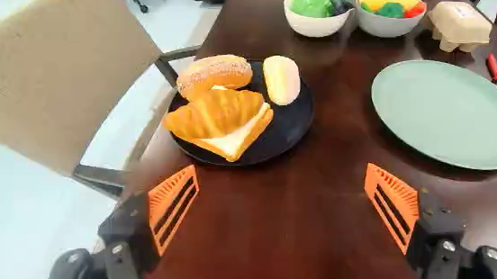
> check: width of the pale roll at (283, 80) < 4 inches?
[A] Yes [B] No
A
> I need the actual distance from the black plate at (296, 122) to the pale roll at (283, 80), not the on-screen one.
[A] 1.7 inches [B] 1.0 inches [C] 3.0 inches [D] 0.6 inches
C
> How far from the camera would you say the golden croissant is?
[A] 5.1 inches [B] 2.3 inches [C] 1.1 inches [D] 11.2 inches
D
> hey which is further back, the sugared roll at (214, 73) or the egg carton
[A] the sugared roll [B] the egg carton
B
